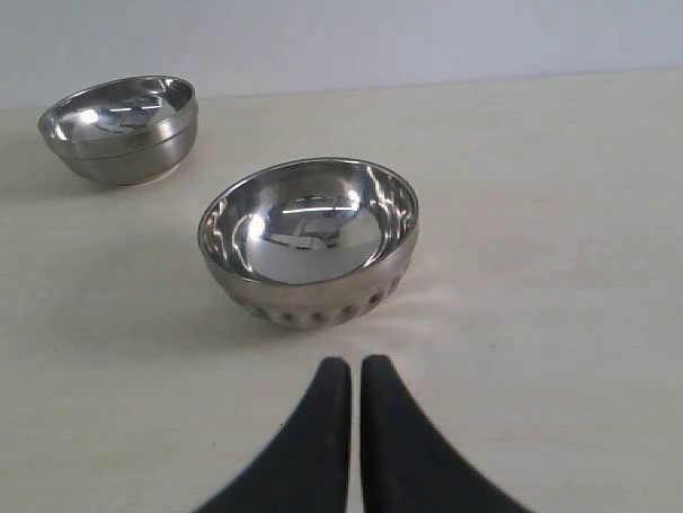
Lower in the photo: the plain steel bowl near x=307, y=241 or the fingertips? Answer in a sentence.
In the photo, the fingertips appear lower than the plain steel bowl near x=307, y=241.
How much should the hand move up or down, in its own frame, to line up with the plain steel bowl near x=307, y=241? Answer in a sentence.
The TCP, moving up or down in the gripper's own frame to center on the plain steel bowl near x=307, y=241, needs to go 0.052 meters down.
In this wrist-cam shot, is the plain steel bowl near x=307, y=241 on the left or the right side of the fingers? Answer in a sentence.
To line up with the plain steel bowl near x=307, y=241, the gripper must shift left.
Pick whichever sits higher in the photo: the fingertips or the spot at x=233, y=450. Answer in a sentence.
In the photo, the fingertips appear higher than the spot at x=233, y=450.
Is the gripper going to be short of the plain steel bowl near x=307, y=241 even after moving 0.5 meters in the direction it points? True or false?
false
